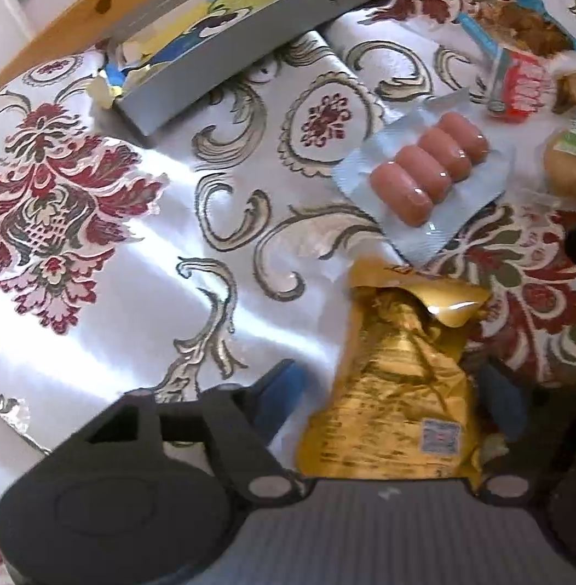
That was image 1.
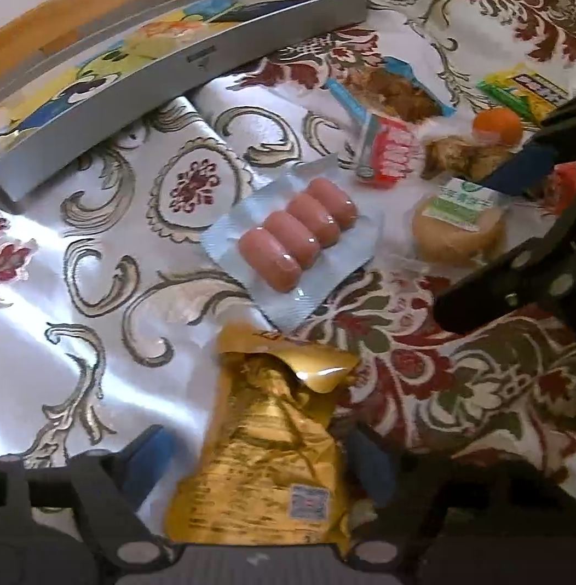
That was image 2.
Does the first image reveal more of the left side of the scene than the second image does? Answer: yes
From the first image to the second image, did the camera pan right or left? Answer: right
